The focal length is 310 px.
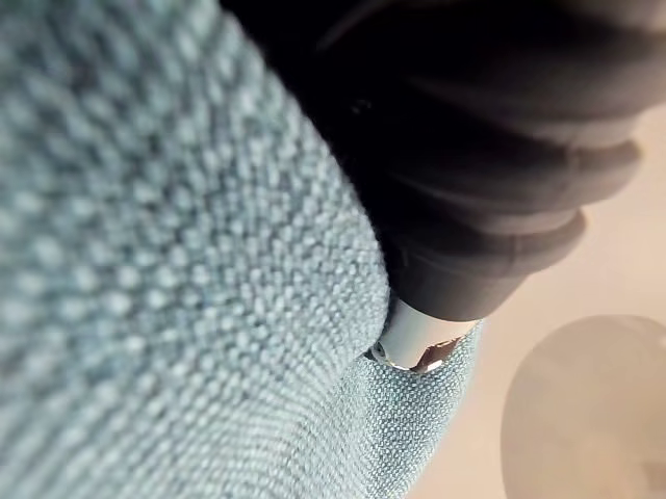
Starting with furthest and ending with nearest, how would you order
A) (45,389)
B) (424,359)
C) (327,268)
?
(424,359) → (327,268) → (45,389)

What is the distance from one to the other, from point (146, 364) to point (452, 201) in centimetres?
5.9

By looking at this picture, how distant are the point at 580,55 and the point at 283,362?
0.064m

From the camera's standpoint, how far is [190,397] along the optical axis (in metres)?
0.047

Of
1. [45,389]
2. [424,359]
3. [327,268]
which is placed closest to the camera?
[45,389]

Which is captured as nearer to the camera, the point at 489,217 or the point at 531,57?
the point at 531,57

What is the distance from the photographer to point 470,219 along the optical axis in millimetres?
67

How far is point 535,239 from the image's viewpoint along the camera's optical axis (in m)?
0.066

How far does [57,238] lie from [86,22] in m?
0.026

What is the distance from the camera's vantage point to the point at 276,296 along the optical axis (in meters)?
0.054

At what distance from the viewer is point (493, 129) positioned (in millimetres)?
54

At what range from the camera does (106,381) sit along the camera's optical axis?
1.55 inches

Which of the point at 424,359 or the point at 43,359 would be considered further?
the point at 424,359

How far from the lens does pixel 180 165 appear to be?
0.042 meters

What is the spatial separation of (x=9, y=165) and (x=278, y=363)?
0.046 meters

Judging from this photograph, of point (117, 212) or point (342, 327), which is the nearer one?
point (117, 212)

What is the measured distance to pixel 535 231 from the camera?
0.065 meters

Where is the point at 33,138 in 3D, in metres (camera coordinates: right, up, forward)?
(-0.030, 0.012, 0.030)

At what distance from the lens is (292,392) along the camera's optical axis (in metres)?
0.064

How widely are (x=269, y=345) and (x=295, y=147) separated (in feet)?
0.112

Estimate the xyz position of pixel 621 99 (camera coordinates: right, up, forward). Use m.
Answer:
(0.035, 0.020, 0.039)

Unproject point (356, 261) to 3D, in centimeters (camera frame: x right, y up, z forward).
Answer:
(0.3, 0.0, 6.4)
